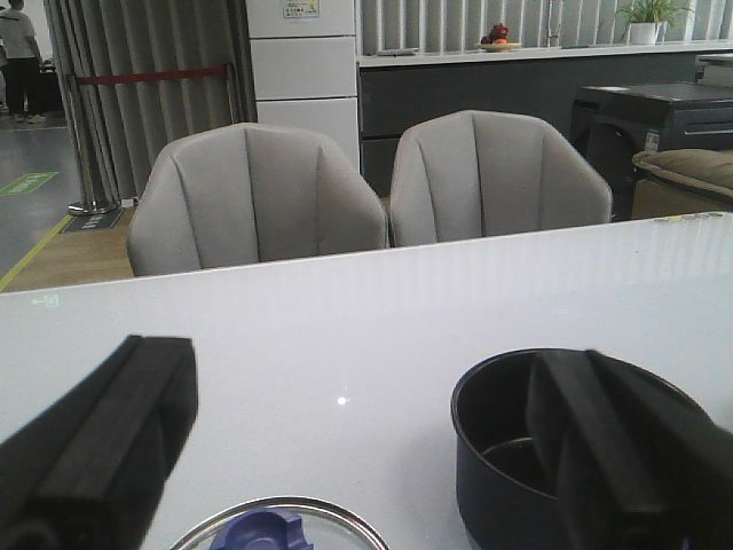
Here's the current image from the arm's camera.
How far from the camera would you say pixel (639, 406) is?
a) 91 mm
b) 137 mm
a
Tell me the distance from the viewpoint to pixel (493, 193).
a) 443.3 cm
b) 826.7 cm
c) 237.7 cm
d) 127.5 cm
d
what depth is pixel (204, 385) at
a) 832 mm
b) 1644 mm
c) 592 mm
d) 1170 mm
c
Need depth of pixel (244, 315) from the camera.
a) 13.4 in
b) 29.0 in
b
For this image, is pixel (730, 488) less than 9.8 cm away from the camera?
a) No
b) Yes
b
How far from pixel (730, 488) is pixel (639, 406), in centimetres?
2.0 cm
